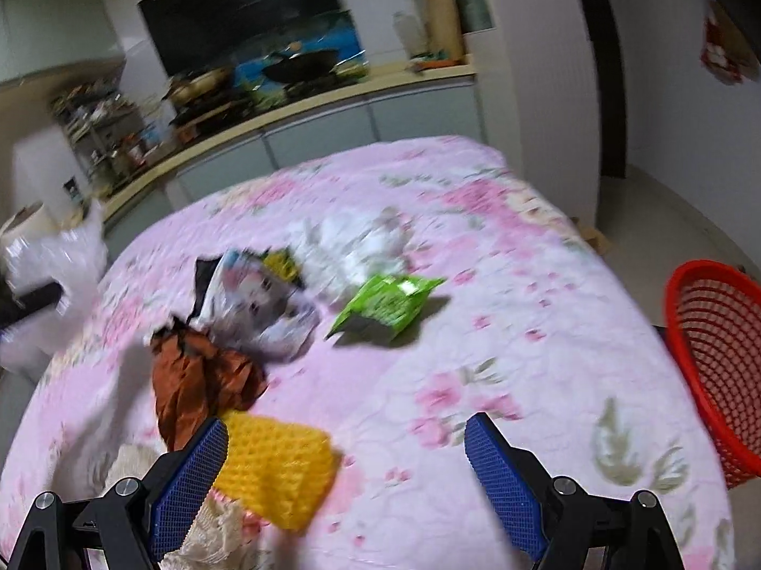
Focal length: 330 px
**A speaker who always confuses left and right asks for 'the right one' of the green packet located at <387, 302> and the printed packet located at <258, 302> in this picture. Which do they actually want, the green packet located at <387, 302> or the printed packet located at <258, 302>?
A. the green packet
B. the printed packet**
B.

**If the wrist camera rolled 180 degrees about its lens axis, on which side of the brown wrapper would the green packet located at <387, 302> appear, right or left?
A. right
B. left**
B.

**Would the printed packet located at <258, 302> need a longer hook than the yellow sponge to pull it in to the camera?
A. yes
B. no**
A.

